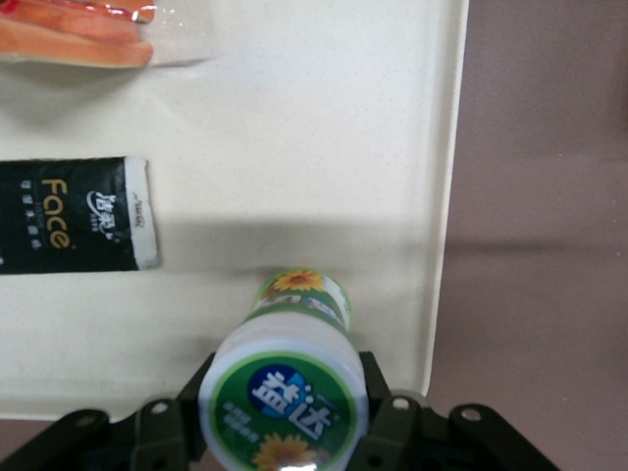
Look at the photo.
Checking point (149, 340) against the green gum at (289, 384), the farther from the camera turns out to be point (149, 340).
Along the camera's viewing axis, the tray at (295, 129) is 19 centimetres out.
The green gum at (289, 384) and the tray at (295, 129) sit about 12 centimetres from each other.
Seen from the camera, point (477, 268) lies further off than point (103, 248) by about 3 centimetres.
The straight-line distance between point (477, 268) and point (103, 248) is 19 centimetres.
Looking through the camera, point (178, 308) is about 21 centimetres away.
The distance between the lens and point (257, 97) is 19 centimetres.
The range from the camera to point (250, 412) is 12 centimetres.
